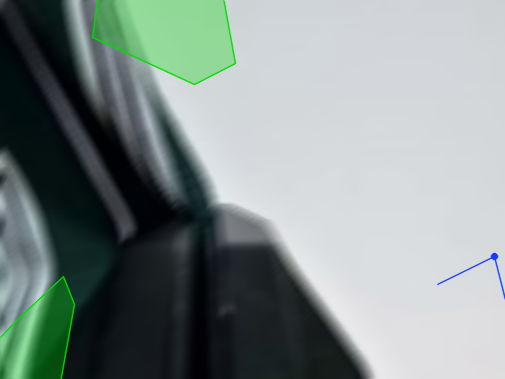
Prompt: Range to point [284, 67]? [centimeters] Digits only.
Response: 15

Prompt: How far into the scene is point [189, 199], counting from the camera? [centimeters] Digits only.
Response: 9

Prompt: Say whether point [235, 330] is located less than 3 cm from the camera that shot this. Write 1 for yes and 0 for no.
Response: 0

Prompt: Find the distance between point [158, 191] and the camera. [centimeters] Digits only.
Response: 9

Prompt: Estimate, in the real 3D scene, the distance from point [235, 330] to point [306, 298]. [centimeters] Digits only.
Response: 1

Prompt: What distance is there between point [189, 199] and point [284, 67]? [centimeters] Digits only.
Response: 8

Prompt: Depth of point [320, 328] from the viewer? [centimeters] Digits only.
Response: 7

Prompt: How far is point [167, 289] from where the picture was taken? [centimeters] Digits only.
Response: 7

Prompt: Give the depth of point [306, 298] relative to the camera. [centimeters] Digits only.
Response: 7

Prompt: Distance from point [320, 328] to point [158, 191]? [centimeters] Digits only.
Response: 4

